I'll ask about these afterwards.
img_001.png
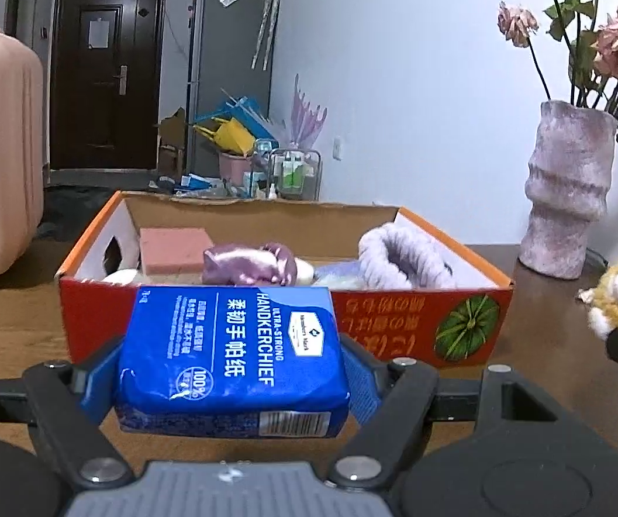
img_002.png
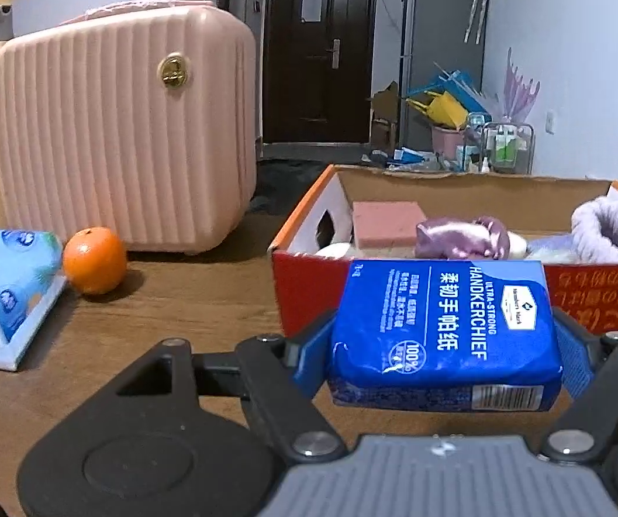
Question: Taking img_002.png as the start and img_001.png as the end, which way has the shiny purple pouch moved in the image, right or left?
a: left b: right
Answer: a

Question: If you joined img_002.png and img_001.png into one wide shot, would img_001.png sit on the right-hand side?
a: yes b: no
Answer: a

